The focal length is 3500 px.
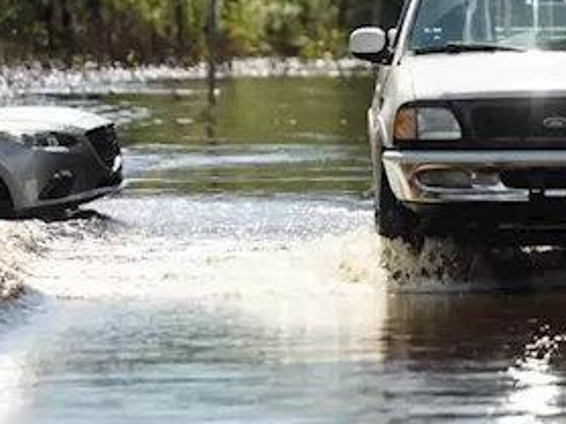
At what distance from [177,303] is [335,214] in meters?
6.60

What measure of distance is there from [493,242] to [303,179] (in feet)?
34.1

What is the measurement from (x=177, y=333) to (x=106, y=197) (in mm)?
10302

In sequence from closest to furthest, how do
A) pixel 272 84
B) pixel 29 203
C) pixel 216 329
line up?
pixel 216 329, pixel 29 203, pixel 272 84

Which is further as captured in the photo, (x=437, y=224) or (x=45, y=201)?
(x=45, y=201)

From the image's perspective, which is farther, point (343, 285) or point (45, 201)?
point (45, 201)

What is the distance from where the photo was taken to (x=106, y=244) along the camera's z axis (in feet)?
70.4

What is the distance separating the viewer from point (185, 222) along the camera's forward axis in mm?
23309

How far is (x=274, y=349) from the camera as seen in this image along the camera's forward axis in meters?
15.0

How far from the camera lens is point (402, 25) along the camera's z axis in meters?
19.3

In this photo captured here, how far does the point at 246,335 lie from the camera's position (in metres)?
15.7

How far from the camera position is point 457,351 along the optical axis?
1478cm

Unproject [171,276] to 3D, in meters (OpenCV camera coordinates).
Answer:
(-0.61, 0.35, 19.00)

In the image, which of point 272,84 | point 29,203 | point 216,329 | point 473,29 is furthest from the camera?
point 272,84

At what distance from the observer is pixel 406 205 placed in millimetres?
17824

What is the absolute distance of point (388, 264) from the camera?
1869 centimetres

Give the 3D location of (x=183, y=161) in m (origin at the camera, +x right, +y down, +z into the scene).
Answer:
(-0.91, -0.46, 31.89)

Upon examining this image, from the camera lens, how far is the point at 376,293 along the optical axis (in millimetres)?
17844

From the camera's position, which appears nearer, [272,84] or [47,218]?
[47,218]

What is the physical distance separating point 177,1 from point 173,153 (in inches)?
1545

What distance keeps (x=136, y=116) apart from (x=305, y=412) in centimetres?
3056

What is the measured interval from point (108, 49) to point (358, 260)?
4830cm

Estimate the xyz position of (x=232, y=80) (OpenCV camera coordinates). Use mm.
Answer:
(-900, -2342, 62186)
